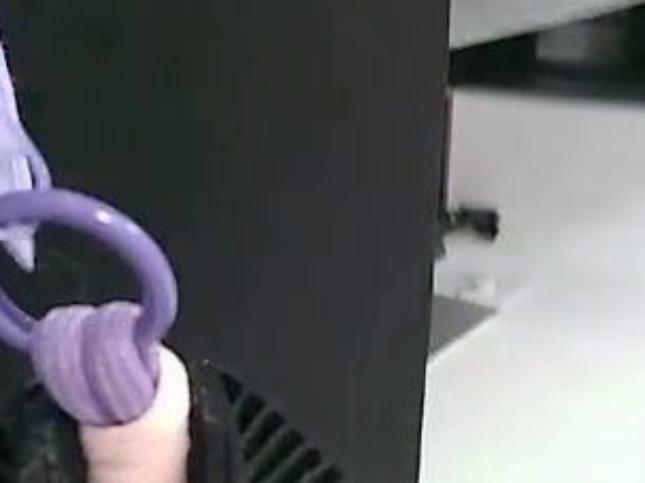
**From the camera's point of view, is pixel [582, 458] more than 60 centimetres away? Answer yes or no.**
yes

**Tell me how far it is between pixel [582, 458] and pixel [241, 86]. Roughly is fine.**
That's roughly 101 centimetres.

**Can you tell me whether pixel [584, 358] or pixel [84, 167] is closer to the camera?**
Closer: pixel [84, 167]

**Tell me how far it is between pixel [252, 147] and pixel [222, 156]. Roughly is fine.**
They're about 2 centimetres apart.

